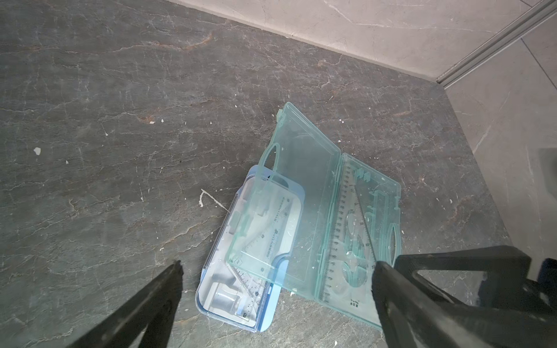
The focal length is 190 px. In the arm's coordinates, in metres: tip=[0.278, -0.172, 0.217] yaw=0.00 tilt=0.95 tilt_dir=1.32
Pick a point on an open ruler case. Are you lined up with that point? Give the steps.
Open ruler case: pixel (361, 229)
Going straight down, the gripper lands at: (231, 269)
Error right in the image ≈ 0.235 m
Error up in the image ≈ 0.060 m
Image right, in the arm's axes = (cos(yaw), sin(yaw)) = (cos(0.00), sin(0.00)) = (1.000, 0.000)
Image up, in the arm's axes = (-sin(yaw), cos(yaw)) = (0.000, 1.000)
Move = error right × image right + error up × image up = 0.235 × (1.000, 0.000) + 0.060 × (0.000, 1.000) = (0.235, 0.060) m
New position = tip + move = (0.278, -0.172) + (0.235, 0.060) = (0.513, -0.112) m
Length of the move = √(0.235² + 0.060²) = 0.243 m
Lined up (within 0.02 m)? 0.243 ≥ 0.02, so no
